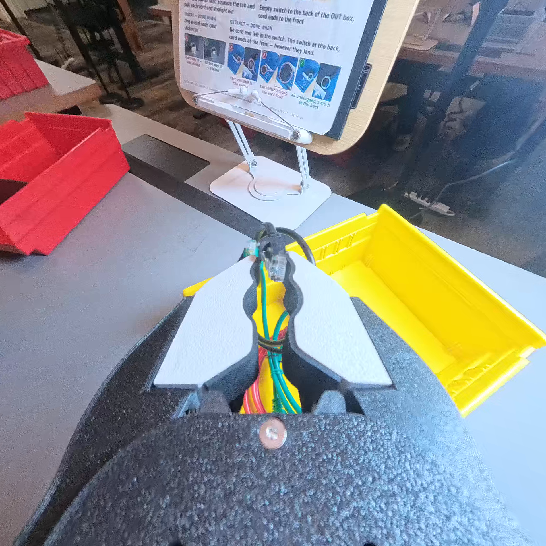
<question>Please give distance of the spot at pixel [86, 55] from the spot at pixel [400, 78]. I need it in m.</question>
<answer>3.401 meters</answer>
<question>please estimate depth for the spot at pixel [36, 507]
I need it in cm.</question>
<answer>22.6 centimeters</answer>
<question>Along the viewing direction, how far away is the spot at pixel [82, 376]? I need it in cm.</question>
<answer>29.2 centimeters</answer>
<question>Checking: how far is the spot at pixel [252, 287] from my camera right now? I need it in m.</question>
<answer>0.103 meters</answer>
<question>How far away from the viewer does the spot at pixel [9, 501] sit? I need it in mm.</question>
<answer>229 millimeters</answer>
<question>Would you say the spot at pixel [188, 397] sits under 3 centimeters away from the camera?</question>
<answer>no</answer>
